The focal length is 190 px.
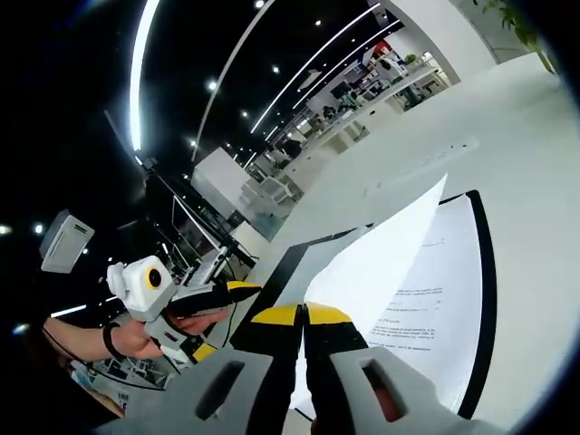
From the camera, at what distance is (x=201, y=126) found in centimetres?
320.4

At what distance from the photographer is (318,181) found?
0.926 meters

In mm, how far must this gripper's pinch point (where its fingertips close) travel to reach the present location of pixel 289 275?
314

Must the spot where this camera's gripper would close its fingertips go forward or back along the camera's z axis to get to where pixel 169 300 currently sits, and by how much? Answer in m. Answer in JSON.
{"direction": "forward", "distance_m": 0.073}

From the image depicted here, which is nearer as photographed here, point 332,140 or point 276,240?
point 276,240

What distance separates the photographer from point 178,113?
2554mm

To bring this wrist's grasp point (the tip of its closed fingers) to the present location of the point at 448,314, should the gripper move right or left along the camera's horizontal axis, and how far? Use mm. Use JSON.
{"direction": "right", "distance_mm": 132}

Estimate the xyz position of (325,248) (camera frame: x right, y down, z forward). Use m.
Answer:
(0.061, 0.058, 0.400)

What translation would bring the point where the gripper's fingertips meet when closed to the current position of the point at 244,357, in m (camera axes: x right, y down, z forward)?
(-0.022, -0.015, -0.073)

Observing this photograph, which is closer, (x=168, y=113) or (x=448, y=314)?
(x=448, y=314)

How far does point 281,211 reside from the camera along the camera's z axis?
148.11 inches

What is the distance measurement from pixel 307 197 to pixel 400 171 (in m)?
0.518

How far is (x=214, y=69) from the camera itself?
7.155 ft

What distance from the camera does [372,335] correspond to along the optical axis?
0.543ft

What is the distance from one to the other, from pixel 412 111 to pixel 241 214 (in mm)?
4097

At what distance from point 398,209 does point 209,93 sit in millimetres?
3630

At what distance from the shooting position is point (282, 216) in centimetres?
385.0

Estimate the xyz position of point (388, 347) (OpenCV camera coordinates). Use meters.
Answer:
(0.088, 0.122, 0.140)

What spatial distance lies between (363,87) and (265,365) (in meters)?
5.210

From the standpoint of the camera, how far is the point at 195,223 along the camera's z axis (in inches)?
22.01

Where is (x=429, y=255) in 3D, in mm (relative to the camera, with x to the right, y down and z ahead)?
(155, 39, 184)

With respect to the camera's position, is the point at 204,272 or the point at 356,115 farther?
the point at 356,115

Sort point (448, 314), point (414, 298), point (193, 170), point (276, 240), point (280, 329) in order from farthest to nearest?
point (193, 170) > point (276, 240) > point (414, 298) > point (448, 314) > point (280, 329)

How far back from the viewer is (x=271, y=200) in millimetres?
3717

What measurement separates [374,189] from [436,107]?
0.469 meters

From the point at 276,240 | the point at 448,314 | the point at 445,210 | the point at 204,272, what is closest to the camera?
the point at 448,314

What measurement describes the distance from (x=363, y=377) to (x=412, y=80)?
2574 mm
